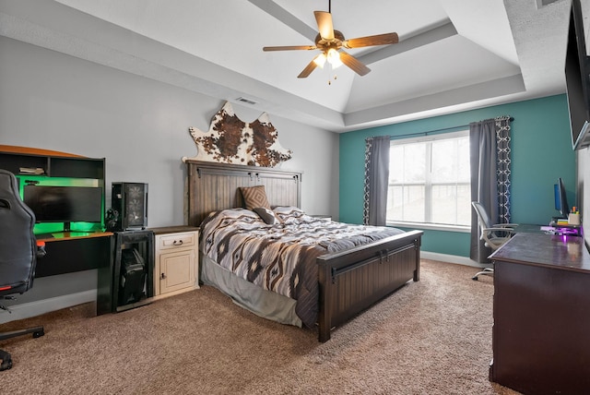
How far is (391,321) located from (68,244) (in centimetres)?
300

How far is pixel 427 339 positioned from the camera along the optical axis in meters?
2.23

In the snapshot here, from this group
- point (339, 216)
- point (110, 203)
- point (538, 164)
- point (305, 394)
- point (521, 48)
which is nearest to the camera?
point (305, 394)

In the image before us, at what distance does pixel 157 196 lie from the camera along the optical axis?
3.46 metres

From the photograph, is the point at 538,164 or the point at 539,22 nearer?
the point at 539,22

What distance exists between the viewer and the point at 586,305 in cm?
144

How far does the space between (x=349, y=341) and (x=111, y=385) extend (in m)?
1.62

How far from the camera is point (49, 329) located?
2.34 m

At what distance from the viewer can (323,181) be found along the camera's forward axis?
19.4ft

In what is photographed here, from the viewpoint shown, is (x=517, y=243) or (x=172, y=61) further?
(x=172, y=61)

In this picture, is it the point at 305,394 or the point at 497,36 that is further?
the point at 497,36

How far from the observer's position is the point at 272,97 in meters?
4.11

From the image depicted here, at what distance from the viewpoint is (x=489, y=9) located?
2.57m

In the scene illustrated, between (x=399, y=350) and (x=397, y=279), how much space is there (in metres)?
1.21

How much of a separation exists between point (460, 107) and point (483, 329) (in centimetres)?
328

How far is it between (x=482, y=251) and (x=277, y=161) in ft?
11.5

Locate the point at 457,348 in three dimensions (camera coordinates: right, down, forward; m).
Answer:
(1.23, 1.14, 2.11)

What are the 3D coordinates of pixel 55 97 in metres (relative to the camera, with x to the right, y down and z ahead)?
(-2.36, -0.99, 2.75)

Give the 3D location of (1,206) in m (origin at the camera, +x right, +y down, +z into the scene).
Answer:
(-1.89, 0.06, 1.80)

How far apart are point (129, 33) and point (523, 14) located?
11.3 feet

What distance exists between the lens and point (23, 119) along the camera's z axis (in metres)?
2.59

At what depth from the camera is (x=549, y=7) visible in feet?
6.61

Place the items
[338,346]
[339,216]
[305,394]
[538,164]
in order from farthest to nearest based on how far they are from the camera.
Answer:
[339,216] > [538,164] > [338,346] > [305,394]
